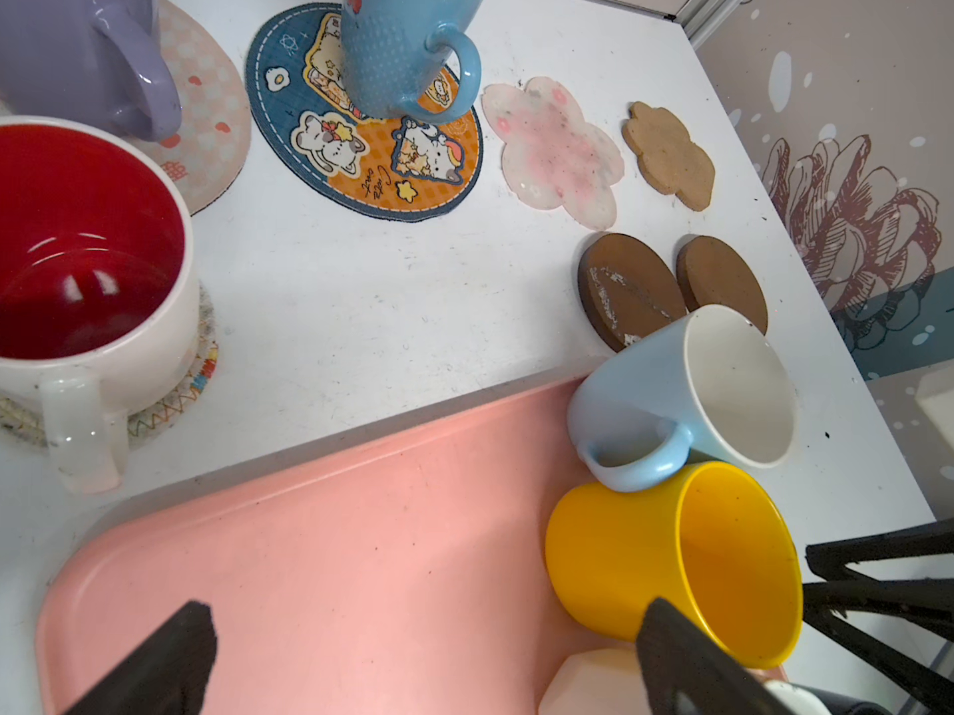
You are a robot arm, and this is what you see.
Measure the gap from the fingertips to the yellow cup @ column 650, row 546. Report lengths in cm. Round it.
16
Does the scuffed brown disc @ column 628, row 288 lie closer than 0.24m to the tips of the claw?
No
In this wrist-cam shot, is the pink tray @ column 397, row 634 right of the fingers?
No
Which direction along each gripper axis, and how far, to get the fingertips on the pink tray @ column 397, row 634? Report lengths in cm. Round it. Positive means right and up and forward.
(-1, -13, 8)
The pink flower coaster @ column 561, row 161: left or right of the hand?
right
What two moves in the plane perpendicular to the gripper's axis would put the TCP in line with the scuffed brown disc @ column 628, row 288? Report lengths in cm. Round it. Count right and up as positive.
(17, -3)
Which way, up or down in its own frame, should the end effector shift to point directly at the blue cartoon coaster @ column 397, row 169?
up
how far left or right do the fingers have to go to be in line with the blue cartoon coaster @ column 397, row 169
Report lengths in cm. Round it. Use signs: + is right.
-2
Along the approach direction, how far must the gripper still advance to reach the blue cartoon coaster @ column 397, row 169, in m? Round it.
0.28
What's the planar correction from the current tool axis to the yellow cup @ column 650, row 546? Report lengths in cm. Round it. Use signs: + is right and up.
(11, -8)
